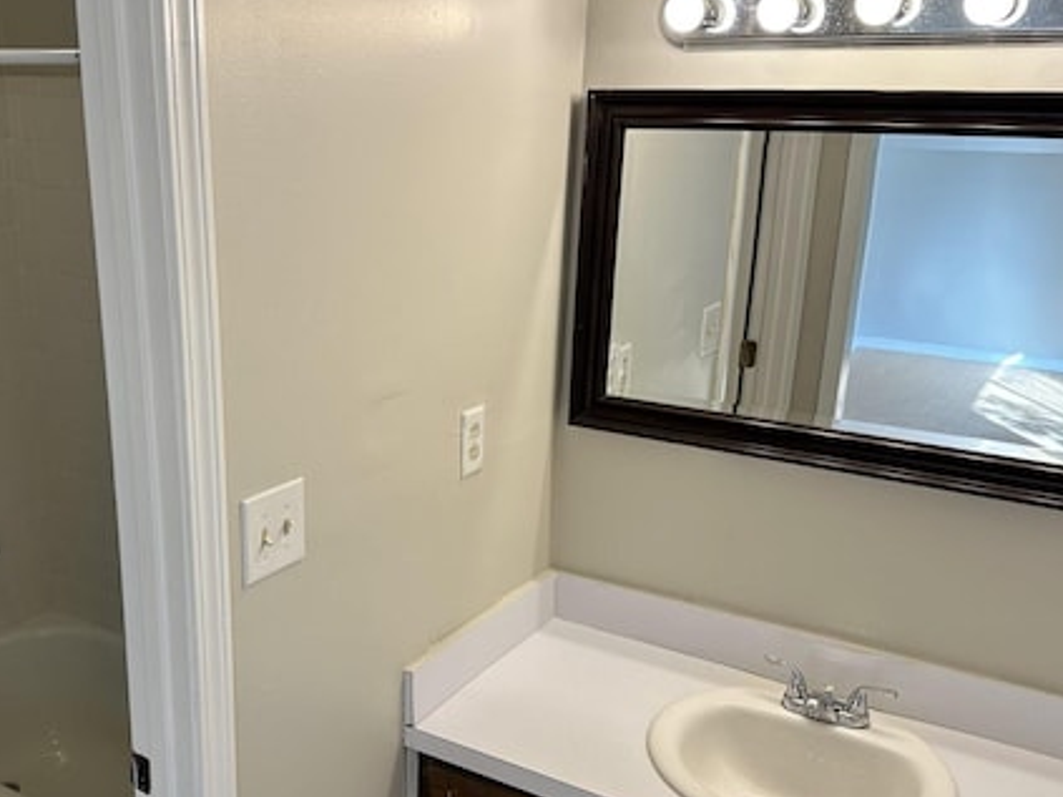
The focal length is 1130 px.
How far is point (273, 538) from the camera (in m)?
1.450
